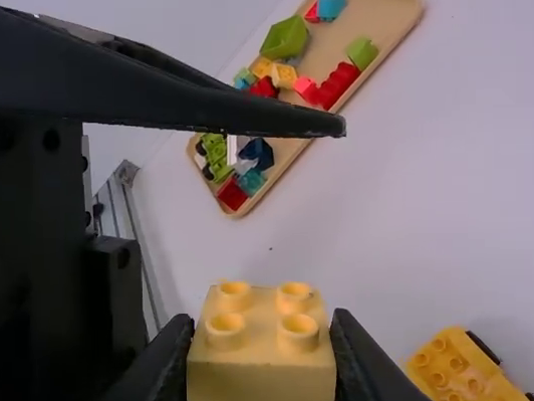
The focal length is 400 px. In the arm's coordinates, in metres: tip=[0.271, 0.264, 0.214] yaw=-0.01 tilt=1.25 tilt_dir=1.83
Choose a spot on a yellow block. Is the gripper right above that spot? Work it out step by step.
Yellow block: pixel (261, 346)
Going straight down, the gripper lands at: (263, 334)
Gap right in the picture ~ 0.004 m
Gap up in the picture ~ -0.005 m
Picture right, in the arm's axes = (cos(yaw), sin(yaw)) = (cos(-0.01), sin(-0.01)) = (1.000, -0.010)
Picture up, in the arm's axes = (-sin(yaw), cos(yaw)) = (0.010, 1.000)
Move = gap right * picture right + gap up * picture up = 0.004 * (1.000, -0.010) + (-0.005) * (0.010, 1.000) = (0.004, -0.005) m
Goal = tip + move = (0.271, 0.264) + (0.004, -0.005) = (0.275, 0.259) m
Length of the move = sqrt(0.004**2 + (-0.005)**2) = 0.006 m
Lined up (within 0.02 m)? 0.006 < 0.02, so yes
